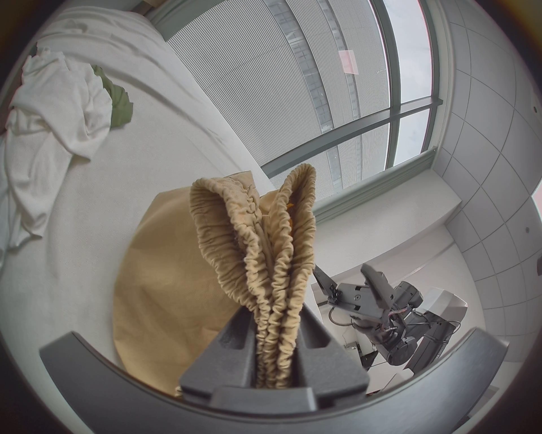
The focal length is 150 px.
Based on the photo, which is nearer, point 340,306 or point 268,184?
point 340,306

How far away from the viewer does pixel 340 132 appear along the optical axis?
119.0 centimetres

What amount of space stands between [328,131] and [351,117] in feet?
0.950

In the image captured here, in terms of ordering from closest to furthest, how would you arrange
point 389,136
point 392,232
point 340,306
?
point 340,306 → point 389,136 → point 392,232

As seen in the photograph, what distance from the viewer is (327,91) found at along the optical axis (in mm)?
926

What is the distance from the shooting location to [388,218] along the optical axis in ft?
5.421

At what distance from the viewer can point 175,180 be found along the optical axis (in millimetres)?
259

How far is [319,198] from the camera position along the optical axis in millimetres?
1790

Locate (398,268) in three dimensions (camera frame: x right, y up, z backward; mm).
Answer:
(2058, -815, -1808)

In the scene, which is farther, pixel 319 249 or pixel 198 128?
pixel 319 249

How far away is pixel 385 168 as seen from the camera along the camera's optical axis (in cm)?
166.0

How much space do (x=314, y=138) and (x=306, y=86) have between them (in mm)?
491

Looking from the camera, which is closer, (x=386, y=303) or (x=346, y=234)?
(x=386, y=303)

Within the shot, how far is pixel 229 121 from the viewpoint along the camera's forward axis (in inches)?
38.45

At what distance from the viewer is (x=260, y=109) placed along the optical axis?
0.967m

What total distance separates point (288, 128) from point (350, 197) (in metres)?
1.178

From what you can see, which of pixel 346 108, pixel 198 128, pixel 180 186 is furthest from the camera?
pixel 346 108

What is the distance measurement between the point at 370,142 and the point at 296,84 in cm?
99.8

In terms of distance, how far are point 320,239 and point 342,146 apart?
4.036 feet

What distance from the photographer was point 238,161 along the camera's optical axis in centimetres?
68.7

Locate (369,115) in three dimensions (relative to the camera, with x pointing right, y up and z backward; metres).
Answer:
(1.008, 1.032, -1.119)

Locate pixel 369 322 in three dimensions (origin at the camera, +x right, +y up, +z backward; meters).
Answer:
(0.156, -0.166, -0.171)

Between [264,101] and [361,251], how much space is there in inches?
76.86
